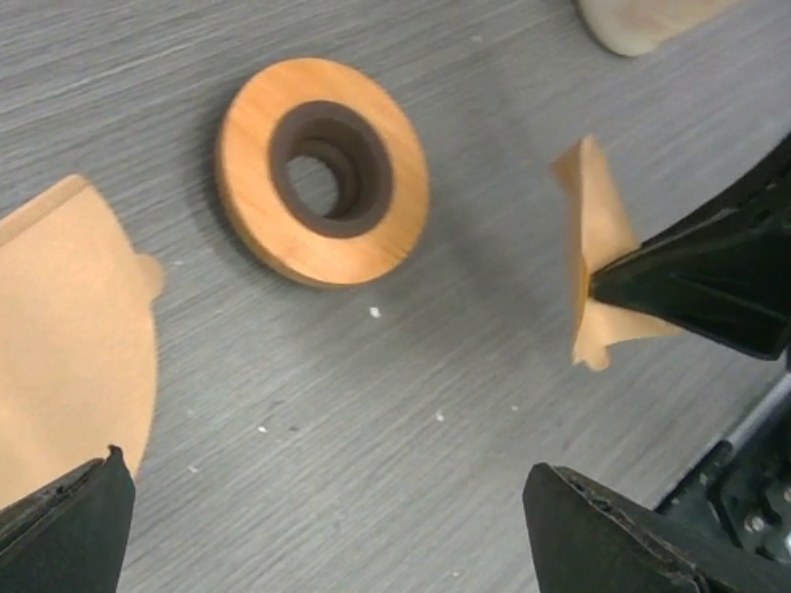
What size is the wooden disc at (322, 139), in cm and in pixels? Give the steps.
Actual span ≈ 10.0 cm
Opposite edges: (322, 60), (322, 286)
Span in the image = 286 − 60 = 226 px
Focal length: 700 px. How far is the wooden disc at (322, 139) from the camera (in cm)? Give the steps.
Depth = focal length × actual span ÷ span in the image = 700 × 10.0 ÷ 226 = 31.0 cm
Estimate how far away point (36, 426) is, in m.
0.258
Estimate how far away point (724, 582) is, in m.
0.079
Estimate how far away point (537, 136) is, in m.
0.398
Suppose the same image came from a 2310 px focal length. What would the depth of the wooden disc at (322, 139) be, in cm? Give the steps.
Depth = focal length × actual span ÷ span in the image = 2310 × 10.0 ÷ 226 = 102.2 cm
